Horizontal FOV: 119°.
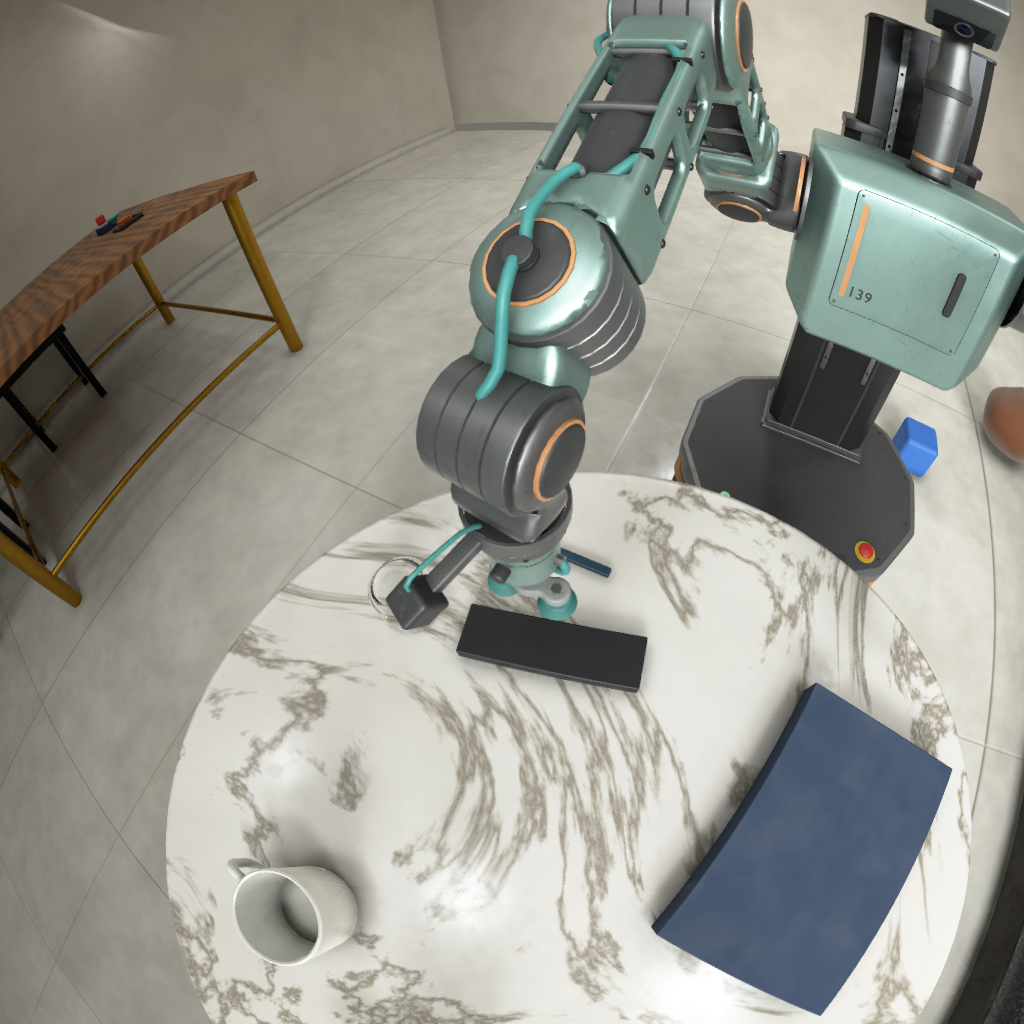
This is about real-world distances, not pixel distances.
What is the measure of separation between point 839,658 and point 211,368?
2325 millimetres

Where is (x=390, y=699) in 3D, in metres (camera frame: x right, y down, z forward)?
(-0.135, 0.208, 0.508)

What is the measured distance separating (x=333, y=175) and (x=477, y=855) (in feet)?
14.048

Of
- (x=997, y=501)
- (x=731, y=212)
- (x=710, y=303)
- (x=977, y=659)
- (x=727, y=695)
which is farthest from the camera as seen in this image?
(x=710, y=303)

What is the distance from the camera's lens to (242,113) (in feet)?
7.120

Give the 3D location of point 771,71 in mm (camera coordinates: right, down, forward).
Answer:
(2131, -3617, 2467)

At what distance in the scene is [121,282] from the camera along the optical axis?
6.819 ft

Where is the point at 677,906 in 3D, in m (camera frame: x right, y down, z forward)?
(0.151, 0.359, 0.329)

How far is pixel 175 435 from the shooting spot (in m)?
1.597

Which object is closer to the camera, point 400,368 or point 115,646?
point 115,646

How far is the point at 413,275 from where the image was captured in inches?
78.96

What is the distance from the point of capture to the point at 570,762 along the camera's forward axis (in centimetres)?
45.2

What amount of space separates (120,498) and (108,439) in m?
0.501

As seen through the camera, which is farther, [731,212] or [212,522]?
[212,522]

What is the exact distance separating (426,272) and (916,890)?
2.420 m

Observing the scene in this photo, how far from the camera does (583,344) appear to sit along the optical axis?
0.215m

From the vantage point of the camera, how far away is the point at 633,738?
0.458 m

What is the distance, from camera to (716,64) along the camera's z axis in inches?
8.09

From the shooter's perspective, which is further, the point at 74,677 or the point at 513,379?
the point at 74,677

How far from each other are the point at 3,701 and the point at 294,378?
170.7cm

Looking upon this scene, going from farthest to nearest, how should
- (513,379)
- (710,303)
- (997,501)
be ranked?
(710,303) > (997,501) > (513,379)

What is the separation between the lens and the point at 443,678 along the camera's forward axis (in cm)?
51.8

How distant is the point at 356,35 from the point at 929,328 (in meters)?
4.454
